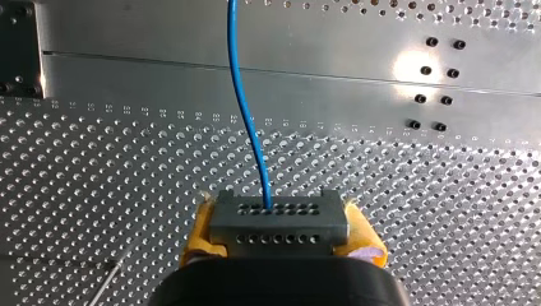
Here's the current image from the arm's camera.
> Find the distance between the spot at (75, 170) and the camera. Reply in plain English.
Close to 18 in.
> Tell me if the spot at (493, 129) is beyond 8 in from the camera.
yes
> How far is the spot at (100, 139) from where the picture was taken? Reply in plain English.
Depth: 18 in.
